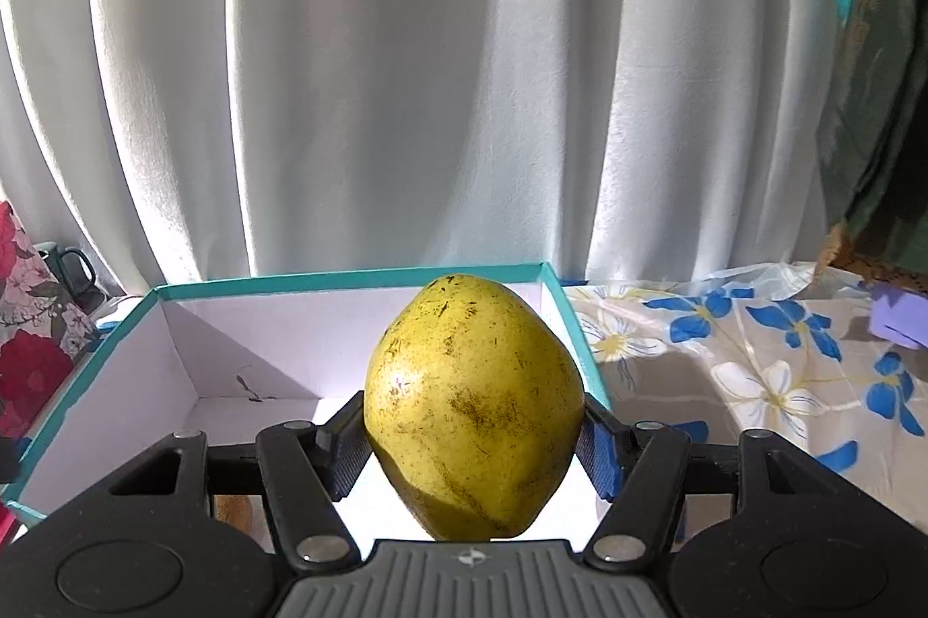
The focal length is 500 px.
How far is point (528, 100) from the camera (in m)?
0.42
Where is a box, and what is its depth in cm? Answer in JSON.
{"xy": [230, 359], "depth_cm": 34.9}
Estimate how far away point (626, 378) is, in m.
0.38
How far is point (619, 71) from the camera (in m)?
0.40
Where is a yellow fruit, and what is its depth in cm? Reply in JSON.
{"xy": [473, 395], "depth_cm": 10.5}
